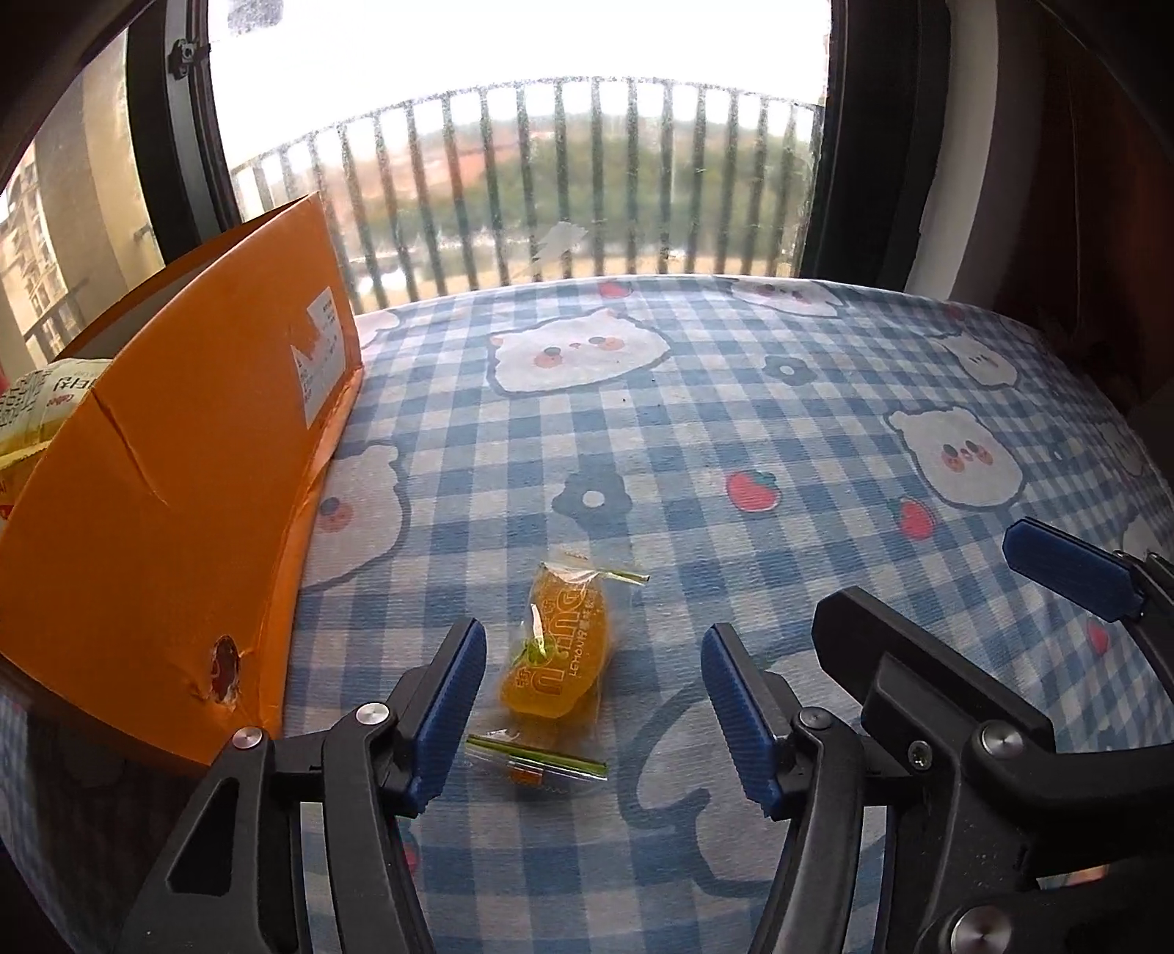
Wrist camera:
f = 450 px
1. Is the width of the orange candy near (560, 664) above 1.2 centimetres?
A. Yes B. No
A
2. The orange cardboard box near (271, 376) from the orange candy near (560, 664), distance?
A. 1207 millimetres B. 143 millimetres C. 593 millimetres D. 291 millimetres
B
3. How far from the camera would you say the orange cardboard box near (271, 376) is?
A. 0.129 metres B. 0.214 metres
A
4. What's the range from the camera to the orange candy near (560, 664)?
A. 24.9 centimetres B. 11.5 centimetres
B
